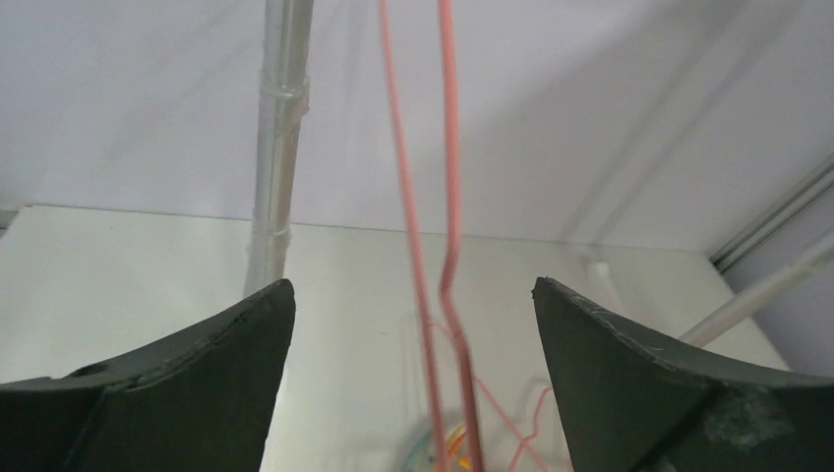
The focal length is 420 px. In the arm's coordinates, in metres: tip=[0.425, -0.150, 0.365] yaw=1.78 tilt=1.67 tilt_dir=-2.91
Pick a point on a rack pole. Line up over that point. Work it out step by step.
Rack pole: at (285, 90)
Where the gripper would land: below the image
Error right in the image ≈ -0.066 m
Error up in the image ≈ 0.102 m
Image right, in the arm's axes = (cos(yaw), sin(yaw)) = (cos(1.78), sin(1.78)) = (-0.208, 0.978)
Image up, in the arm's axes = (-sin(yaw), cos(yaw)) = (-0.978, -0.208)
Move = error right * image right + error up * image up = -0.066 * (-0.208, 0.978) + 0.102 * (-0.978, -0.208) = (-0.086, -0.086) m
Target = tip + move = (0.425, -0.150) + (-0.086, -0.086) = (0.339, -0.236) m
Length of the move = sqrt((-0.086)^2 + (-0.086)^2) = 0.122 m
Lined up already (within 0.02 m)? 0.122 >= 0.02, so no
